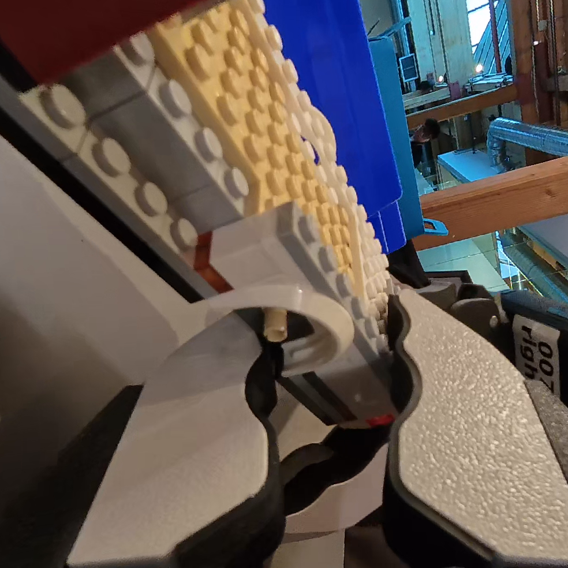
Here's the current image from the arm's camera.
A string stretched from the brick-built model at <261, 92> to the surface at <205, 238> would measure 3.3 centimeters.
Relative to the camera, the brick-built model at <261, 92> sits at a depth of 9.5 centimeters.
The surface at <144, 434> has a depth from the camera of 8.2 centimeters.
